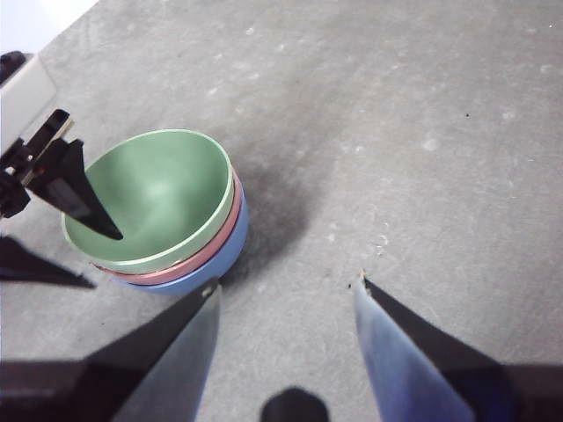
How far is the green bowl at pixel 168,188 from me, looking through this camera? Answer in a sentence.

The green bowl at pixel 168,188 sits about 42.2 centimeters away.

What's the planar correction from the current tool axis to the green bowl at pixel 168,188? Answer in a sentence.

To center the green bowl at pixel 168,188 on the tool axis, the gripper moves 12.7 centimeters left and 5.9 centimeters down.

